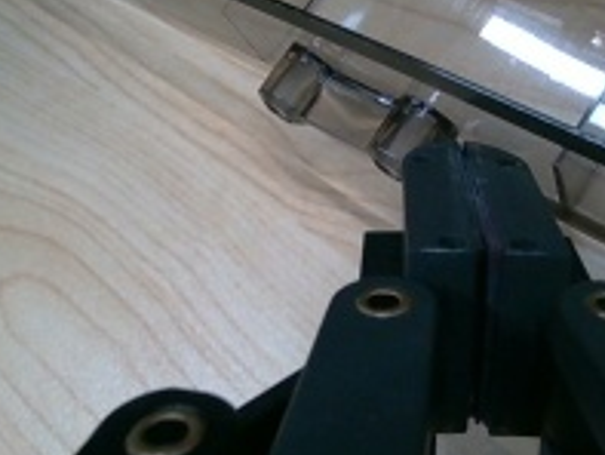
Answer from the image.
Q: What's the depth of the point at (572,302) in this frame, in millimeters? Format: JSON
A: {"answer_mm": 66}
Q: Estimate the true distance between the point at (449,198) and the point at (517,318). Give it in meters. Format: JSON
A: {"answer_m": 0.017}
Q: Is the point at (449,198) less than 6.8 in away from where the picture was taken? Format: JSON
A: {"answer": true}
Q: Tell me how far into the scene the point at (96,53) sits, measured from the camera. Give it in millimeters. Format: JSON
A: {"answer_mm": 167}
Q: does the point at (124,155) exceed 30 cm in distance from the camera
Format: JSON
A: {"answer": false}
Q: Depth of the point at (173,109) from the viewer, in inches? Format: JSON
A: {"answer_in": 5.9}
